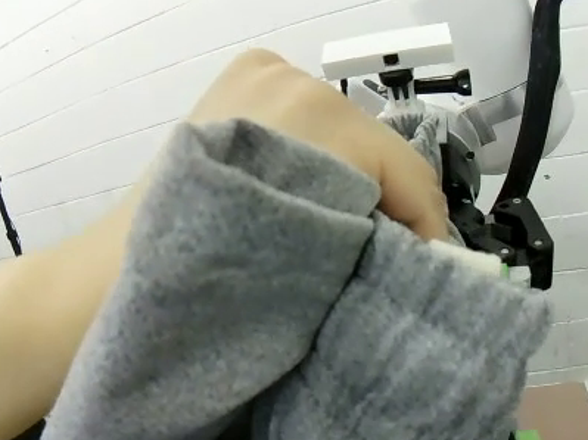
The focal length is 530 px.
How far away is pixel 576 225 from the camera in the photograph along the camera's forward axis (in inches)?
53.28

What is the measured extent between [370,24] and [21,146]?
1224 mm

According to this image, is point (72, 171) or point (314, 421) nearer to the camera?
point (314, 421)

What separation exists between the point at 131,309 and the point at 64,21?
165.0 cm

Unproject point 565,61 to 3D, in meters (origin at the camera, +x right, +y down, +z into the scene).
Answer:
(0.702, -0.421, 1.223)

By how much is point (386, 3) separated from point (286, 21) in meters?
0.26

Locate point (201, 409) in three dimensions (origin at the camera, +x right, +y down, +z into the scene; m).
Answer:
(-0.019, 0.038, 0.101)

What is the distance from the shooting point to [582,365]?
1471mm

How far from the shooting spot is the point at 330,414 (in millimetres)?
107

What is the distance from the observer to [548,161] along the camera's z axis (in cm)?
132.6

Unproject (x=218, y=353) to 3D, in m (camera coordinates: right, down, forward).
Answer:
(-0.015, 0.026, 0.101)

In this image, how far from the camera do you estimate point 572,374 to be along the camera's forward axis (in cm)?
149.5

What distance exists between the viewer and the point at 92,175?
5.317ft

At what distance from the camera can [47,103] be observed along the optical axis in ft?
5.18

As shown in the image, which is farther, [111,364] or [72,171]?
[72,171]

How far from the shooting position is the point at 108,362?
3.68 inches

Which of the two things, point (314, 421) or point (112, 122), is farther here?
point (112, 122)

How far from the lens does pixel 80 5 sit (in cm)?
142.7

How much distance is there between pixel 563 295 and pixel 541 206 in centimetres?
28.4

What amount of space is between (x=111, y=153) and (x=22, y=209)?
0.50 m

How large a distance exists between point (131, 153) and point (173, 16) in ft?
1.42
